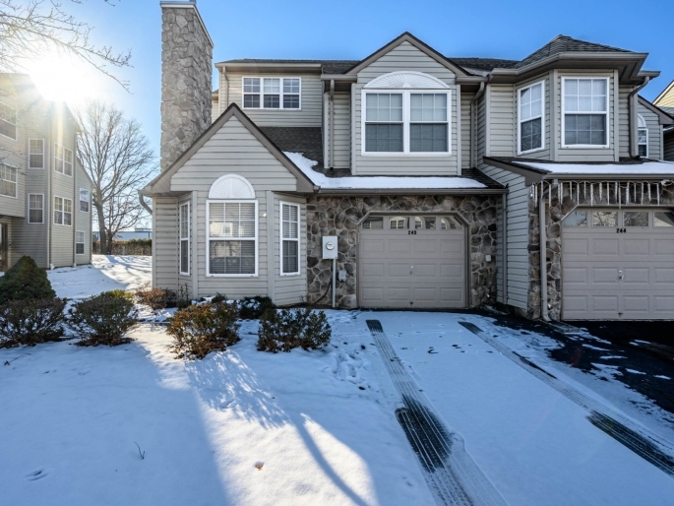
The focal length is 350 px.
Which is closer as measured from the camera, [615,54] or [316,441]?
[316,441]

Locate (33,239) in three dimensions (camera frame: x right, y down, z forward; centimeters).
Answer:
(-1575, -69, 1777)

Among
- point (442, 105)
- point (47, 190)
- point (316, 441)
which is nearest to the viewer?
point (316, 441)

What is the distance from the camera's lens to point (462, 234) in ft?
31.0

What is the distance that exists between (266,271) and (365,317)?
2.55 meters

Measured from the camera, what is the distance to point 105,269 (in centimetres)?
1905

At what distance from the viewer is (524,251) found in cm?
828

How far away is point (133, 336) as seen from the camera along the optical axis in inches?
234

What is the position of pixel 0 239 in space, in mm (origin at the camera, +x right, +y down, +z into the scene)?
(-17057, -671, 17260)

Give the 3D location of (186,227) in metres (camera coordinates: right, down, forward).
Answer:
(-3.80, -0.63, 8.76)

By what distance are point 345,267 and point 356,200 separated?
1.77 m

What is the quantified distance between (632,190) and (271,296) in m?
8.47

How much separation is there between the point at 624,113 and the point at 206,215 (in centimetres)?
1154

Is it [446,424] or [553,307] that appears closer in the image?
[446,424]

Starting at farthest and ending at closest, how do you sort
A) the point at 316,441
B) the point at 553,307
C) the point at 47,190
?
1. the point at 47,190
2. the point at 553,307
3. the point at 316,441

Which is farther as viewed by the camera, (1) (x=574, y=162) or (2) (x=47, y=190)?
(2) (x=47, y=190)

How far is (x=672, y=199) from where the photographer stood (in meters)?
8.20

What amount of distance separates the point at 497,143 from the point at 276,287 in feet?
23.4

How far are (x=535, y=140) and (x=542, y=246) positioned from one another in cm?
339

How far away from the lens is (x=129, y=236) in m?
59.6

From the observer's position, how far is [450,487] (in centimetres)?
268

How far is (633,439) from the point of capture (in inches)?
136

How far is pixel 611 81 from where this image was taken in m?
9.32
